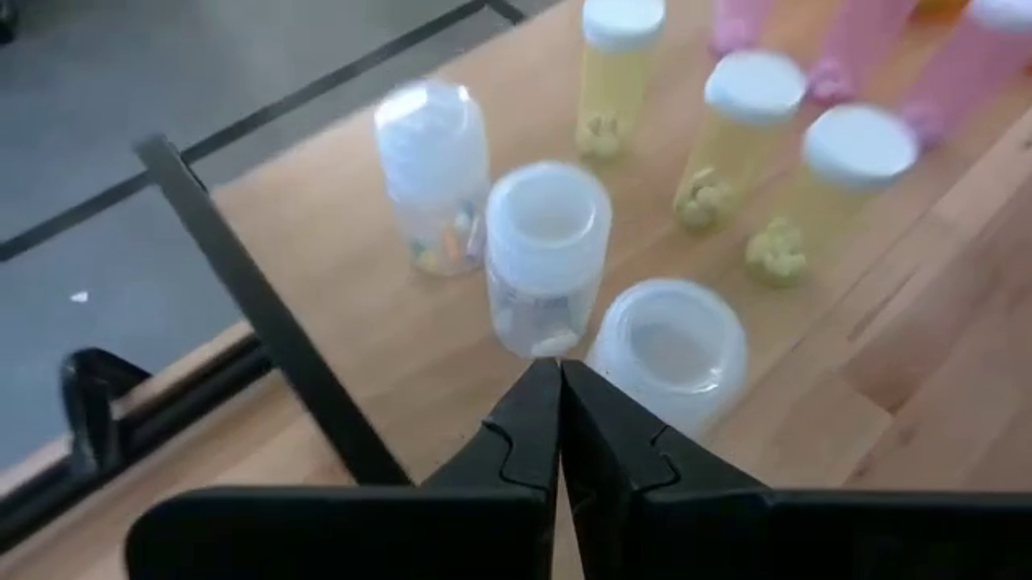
(1) Taking the white-capped pink bottle located at (984, 55) as reference, does the pale yellow bottle located at (753, 94) lie to the right or left of it in the picture?
Solution: left
(2) is the white cap located at (861, 147) down or up from the white-capped pink bottle located at (984, 55) in the frame
Solution: down
(3) Quick one: the white cap located at (861, 147) wider than 0.01 metres? Answer yes or no.
Solution: yes
